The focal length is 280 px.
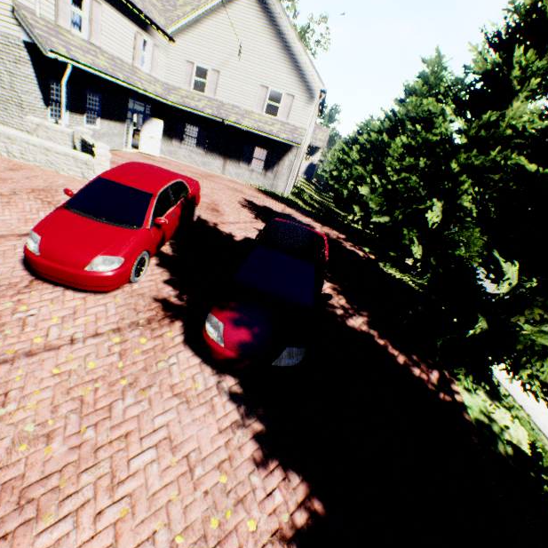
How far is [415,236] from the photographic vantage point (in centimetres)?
1063

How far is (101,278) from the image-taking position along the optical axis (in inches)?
202

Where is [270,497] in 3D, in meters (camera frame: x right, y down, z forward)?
(-0.05, 2.79, 3.55)

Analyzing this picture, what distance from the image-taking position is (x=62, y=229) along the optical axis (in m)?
5.24

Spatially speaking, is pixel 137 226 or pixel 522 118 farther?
pixel 522 118

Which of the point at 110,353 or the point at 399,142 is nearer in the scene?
the point at 110,353

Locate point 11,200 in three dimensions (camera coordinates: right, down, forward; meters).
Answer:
(-6.41, -1.81, 6.90)

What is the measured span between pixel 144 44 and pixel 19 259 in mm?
17086

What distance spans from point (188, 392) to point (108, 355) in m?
1.42

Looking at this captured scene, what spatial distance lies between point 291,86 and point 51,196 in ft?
52.2

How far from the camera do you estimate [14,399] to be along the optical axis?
144 inches

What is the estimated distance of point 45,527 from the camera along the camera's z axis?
2.82m

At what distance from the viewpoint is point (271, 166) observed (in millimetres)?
19767

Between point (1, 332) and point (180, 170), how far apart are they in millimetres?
14574

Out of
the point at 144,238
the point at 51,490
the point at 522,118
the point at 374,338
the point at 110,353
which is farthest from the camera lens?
the point at 522,118

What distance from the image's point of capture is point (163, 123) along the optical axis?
19638 mm

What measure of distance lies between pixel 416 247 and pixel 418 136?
25.5 ft

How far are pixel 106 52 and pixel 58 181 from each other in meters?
9.32

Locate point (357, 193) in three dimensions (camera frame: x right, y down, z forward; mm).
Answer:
(6345, -6155, 21666)

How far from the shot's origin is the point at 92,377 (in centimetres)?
416

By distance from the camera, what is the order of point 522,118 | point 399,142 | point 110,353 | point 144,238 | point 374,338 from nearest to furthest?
point 110,353 < point 144,238 < point 374,338 < point 522,118 < point 399,142

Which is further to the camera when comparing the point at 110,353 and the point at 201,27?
the point at 201,27

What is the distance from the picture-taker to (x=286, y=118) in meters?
18.6
